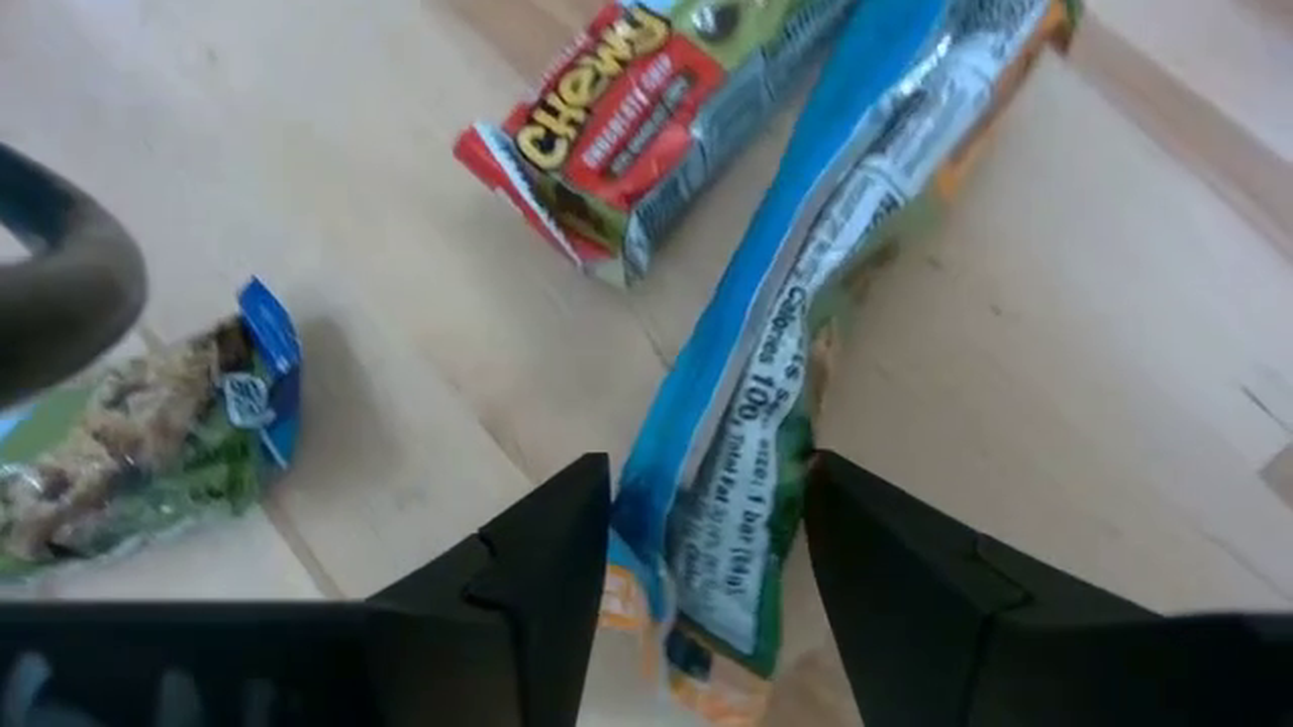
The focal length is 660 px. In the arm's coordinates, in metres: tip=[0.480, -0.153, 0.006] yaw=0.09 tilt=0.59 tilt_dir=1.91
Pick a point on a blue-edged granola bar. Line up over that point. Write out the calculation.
Blue-edged granola bar: at (809, 384)
Where the gripper would land: (711, 484)
Error right in the picture ~ 0.015 m
Error up in the picture ~ 0.013 m
Picture right, in the arm's axes = (cos(yaw), sin(yaw)) = (cos(0.09), sin(0.09)) = (0.996, 0.090)
Picture up, in the arm's axes = (-sin(yaw), cos(yaw)) = (-0.090, 0.996)
Move = error right * picture right + error up * picture up = 0.015 * (0.996, 0.090) + 0.013 * (-0.090, 0.996) = (0.014, 0.014) m
New position = tip + move = (0.480, -0.153) + (0.014, 0.014) = (0.494, -0.139) m
Length of the move = sqrt(0.014**2 + 0.014**2) = 0.01980 m
Lined up to begin with (within 0.02 m)? 0.01980 < 0.02, so yes
